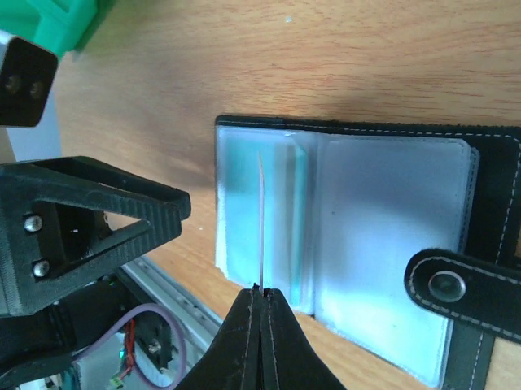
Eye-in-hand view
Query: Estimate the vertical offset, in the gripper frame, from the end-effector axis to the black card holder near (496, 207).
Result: Shift 2.3 centimetres up.
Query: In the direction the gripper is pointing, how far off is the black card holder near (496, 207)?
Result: Estimated 1.9 centimetres.
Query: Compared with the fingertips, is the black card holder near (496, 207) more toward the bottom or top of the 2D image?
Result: The black card holder near (496, 207) is nearer the top of the 2D image than the fingertips.
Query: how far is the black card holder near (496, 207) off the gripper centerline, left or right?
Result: Best guess: 7.6 centimetres to the right.
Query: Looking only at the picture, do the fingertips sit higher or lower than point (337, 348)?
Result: In the picture, the fingertips appear higher than point (337, 348).
